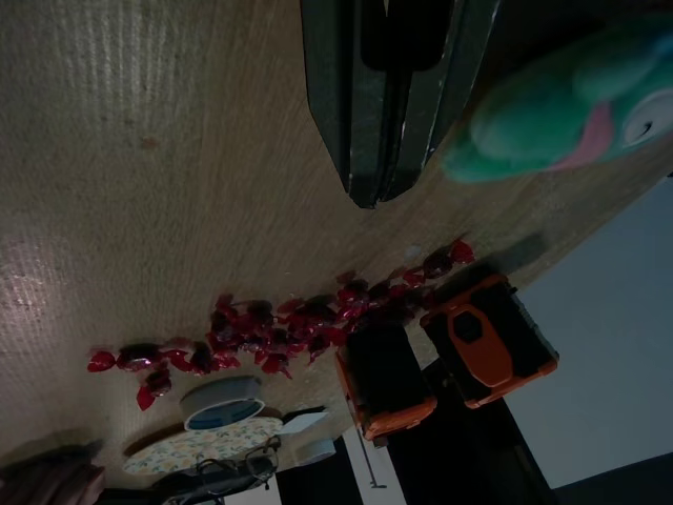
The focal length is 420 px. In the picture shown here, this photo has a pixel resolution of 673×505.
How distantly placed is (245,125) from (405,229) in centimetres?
13.4

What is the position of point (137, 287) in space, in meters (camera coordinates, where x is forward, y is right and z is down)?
(0.224, -0.107, 0.017)

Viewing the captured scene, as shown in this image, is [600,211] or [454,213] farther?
[600,211]

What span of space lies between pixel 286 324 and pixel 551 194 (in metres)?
0.209

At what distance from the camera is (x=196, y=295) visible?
24.7 cm

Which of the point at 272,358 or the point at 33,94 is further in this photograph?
the point at 272,358

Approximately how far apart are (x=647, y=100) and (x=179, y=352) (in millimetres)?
287

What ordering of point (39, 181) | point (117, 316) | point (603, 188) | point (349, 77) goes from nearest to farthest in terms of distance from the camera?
1. point (349, 77)
2. point (39, 181)
3. point (117, 316)
4. point (603, 188)

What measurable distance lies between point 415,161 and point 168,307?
0.683 feet

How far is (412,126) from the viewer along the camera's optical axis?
2.96 inches

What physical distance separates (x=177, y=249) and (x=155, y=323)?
76mm

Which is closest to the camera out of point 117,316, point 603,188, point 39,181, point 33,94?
point 33,94

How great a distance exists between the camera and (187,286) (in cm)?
23.8

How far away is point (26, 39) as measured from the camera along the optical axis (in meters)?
0.115

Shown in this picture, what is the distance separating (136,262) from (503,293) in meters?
0.270

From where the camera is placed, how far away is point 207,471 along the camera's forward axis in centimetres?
63.2

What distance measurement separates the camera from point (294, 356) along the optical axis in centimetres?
35.7

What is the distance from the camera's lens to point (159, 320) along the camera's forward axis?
0.843ft

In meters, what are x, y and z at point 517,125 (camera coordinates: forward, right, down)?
(0.157, 0.068, -0.049)

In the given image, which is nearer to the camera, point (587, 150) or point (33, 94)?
point (33, 94)

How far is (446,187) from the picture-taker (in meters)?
0.241

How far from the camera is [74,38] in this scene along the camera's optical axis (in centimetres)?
11.8

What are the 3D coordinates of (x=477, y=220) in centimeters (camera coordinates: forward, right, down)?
(28.5, 9.5, -2.4)
